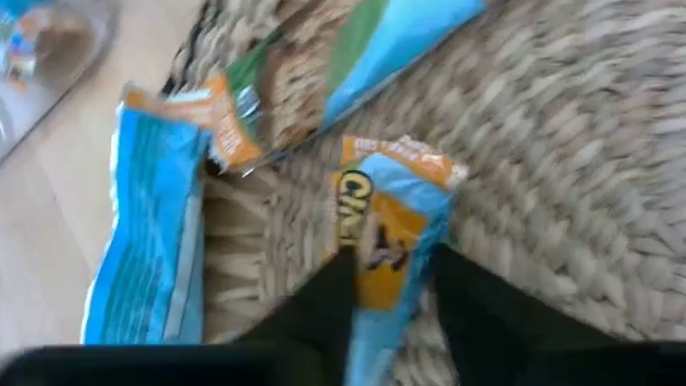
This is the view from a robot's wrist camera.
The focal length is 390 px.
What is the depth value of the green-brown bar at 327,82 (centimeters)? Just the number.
11
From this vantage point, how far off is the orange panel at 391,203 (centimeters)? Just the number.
10
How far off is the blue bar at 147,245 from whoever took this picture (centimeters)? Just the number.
12
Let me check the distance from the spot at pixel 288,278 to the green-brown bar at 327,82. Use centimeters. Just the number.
6
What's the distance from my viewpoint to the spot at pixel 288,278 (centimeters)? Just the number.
12
